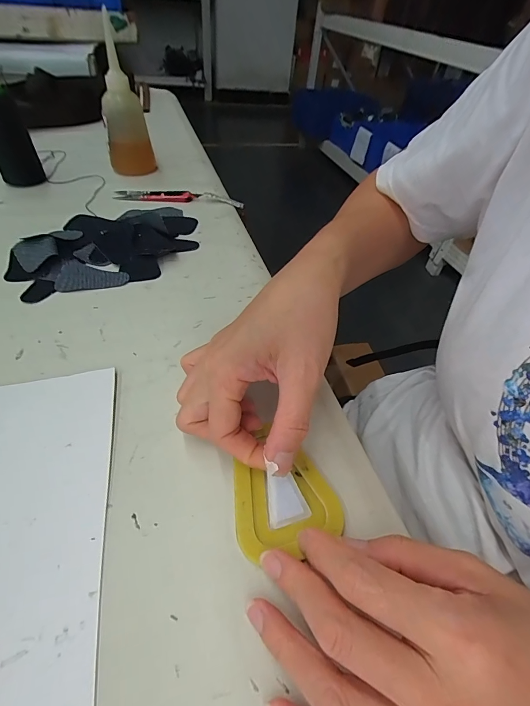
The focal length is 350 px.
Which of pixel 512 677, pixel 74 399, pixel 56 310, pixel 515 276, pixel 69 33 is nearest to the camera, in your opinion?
pixel 512 677

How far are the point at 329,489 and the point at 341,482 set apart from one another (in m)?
0.010

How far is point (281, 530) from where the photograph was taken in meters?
0.200

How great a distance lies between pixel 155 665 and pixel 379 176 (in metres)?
0.351

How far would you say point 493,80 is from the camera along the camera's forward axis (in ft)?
0.711

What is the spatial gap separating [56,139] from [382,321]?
0.656 meters

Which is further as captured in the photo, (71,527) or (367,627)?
(71,527)

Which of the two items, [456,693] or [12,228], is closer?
[456,693]

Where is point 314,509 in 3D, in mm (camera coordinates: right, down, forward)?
(29, 92, 209)

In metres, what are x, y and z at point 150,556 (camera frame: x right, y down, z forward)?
(-0.062, 0.110, 0.191)

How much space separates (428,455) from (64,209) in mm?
506

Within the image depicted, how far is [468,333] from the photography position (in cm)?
22.2

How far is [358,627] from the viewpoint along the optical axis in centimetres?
13.8

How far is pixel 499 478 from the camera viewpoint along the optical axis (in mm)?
211

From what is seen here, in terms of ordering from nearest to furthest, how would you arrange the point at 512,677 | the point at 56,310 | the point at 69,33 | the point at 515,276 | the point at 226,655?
the point at 512,677 → the point at 226,655 → the point at 515,276 → the point at 56,310 → the point at 69,33

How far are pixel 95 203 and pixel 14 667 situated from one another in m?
0.470

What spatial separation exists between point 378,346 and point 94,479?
517 mm

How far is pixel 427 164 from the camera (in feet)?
0.837

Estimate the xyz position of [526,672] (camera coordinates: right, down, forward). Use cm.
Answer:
(8.8, 10.8, 12.0)

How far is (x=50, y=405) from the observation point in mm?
251

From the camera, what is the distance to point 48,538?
0.194m

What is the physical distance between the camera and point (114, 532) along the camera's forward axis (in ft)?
0.652

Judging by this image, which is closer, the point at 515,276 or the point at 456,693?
the point at 456,693
